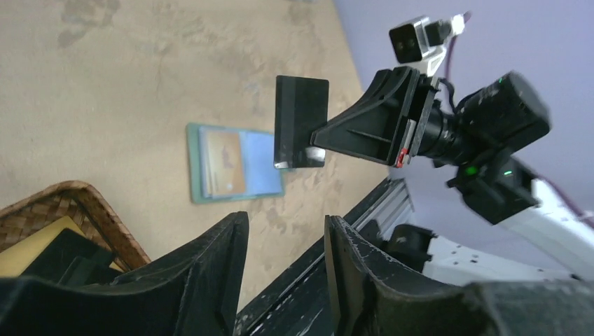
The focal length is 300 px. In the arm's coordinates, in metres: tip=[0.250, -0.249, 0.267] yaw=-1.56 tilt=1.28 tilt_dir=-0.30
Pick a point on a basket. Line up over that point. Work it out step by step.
Basket: at (71, 199)
Where the gripper would land: (124, 243)
Offset right in the image ≈ -0.055 m
Offset up in the image ≈ 0.038 m
Image right, in the arm's axes = (cos(yaw), sin(yaw)) = (cos(-1.56), sin(-1.56)) = (0.011, -1.000)
Image up, in the arm's axes = (-sin(yaw), cos(yaw)) = (1.000, 0.011)
Move = offset right · image right + offset up · image up = -0.055 · (0.011, -1.000) + 0.038 · (1.000, 0.011) = (0.037, 0.055) m
Target = tip + move = (0.250, -0.249) + (0.037, 0.055) = (0.287, -0.194) m
Distance to move = √(0.037² + 0.055²) = 0.066 m
Lined up before the move (within 0.02 m)? 0.066 ≥ 0.02, so no
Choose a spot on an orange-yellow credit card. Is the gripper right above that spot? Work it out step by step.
Orange-yellow credit card: at (225, 178)
Where the gripper would land: (124, 243)
Offset right in the image ≈ 0.109 m
Offset up in the image ≈ 0.092 m
Image right, in the arm's axes = (cos(yaw), sin(yaw)) = (cos(-1.56), sin(-1.56)) = (0.011, -1.000)
Image up, in the arm's axes = (-sin(yaw), cos(yaw)) = (1.000, 0.011)
Move = offset right · image right + offset up · image up = 0.109 · (0.011, -1.000) + 0.092 · (1.000, 0.011) = (0.093, -0.108) m
Target = tip + move = (0.250, -0.249) + (0.093, -0.108) = (0.343, -0.357) m
Distance to move = √(0.093² + (-0.108)²) = 0.143 m
Lined up (within 0.02 m)? 0.143 ≥ 0.02, so no
